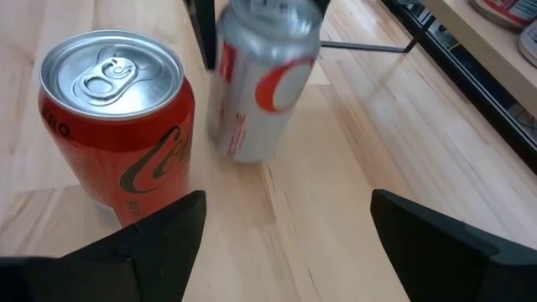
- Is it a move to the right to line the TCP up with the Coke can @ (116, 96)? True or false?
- false
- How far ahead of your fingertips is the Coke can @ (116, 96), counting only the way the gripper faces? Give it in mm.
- Around 14mm to go.
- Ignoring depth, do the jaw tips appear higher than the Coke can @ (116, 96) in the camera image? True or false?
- False.
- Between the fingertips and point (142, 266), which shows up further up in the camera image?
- In the camera image, the fingertips appear further up.
